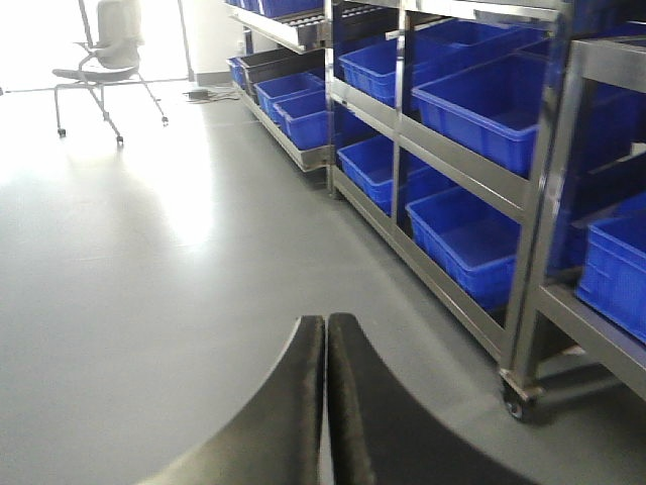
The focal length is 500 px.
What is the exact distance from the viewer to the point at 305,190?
2.498 metres

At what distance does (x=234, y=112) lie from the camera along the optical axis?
387.8 centimetres

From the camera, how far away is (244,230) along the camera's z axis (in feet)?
7.056

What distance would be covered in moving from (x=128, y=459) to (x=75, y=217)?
4.812ft

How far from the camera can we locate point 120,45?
318.9cm

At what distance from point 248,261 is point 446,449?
74.22 inches

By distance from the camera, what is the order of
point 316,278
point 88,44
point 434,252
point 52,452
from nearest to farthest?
1. point 52,452
2. point 434,252
3. point 316,278
4. point 88,44

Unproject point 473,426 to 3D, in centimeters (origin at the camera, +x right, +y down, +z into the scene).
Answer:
(37.2, 49.3, 123.2)

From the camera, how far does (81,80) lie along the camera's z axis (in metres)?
3.212

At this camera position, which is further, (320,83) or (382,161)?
(320,83)

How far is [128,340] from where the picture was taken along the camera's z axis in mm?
1570

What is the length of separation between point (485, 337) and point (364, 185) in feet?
2.815

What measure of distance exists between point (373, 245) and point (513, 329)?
0.868m

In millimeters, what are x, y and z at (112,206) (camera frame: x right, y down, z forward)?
(-1016, -90, 2448)

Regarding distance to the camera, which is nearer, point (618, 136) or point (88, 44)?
point (618, 136)

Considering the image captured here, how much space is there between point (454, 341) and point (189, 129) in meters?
2.620

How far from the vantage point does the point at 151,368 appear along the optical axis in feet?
4.775

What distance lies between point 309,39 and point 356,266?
102.6cm

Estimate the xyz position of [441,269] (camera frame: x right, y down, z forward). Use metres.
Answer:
(0.358, 0.132, 1.495)

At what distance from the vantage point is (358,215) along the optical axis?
221.4 centimetres

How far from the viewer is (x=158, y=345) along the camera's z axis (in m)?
1.514

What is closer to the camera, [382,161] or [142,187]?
[382,161]

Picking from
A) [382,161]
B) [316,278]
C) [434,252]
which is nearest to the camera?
[434,252]
